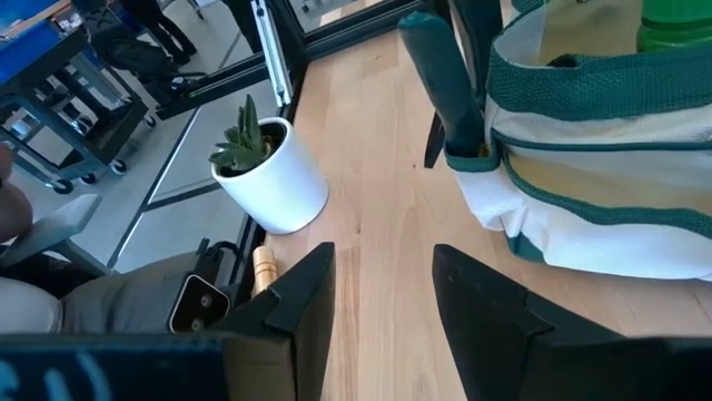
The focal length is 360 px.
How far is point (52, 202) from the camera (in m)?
2.68
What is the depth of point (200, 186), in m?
2.07
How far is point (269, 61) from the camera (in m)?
0.49
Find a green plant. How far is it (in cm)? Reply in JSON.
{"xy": [246, 150], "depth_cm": 27.9}
